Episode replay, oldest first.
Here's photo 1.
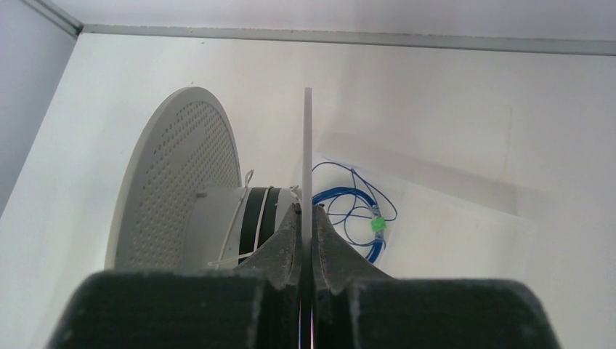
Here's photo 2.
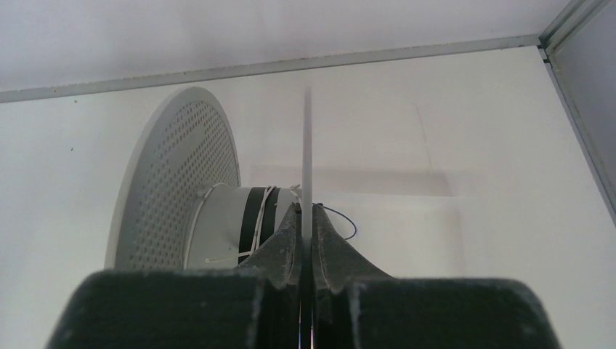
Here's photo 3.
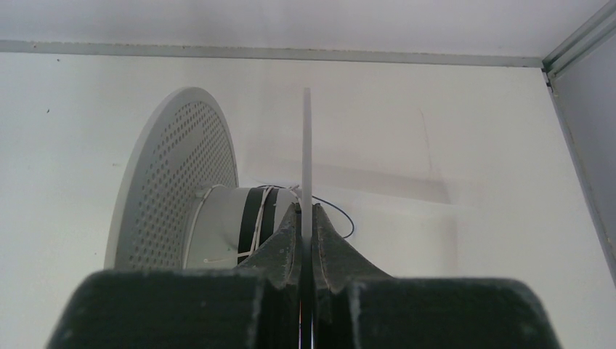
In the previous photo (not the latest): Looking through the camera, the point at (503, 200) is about 16.8 in away.
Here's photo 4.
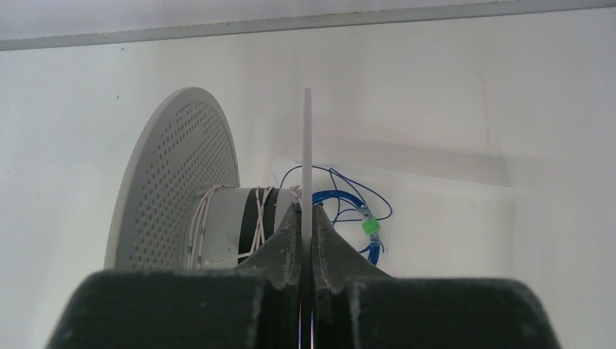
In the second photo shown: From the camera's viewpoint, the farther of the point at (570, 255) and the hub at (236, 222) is the point at (570, 255).
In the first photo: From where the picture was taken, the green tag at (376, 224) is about 16.5 in away.
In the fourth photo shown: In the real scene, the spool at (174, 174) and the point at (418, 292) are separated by 5.2 in, point to point.
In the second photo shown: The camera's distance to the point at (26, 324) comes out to 15.6 in.
